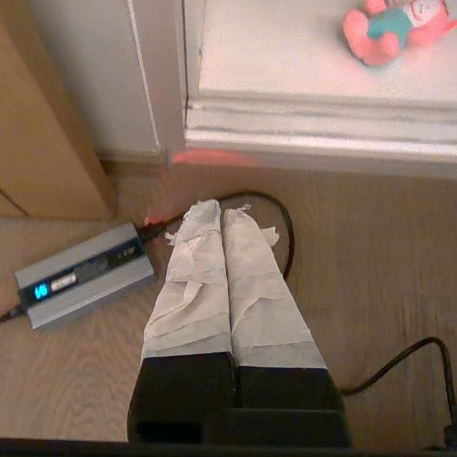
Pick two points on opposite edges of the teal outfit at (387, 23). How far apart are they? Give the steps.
Real span ≈ 6.5 cm
Opposite edges: (370, 18), (409, 31)
Span in the image = √((409 − 370)² + (31 − 18)²) = 41 px
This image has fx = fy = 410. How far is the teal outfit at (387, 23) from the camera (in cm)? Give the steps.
Depth = focal length × real span / span in the image = 410 × 6.5 / 41 = 65.0 cm
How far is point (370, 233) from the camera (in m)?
0.719
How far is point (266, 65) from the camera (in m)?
0.742
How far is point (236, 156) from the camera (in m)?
0.749
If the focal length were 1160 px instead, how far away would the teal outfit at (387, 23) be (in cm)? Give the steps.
Depth = focal length × real span / span in the image = 1160 × 6.5 / 41 = 183.9 cm
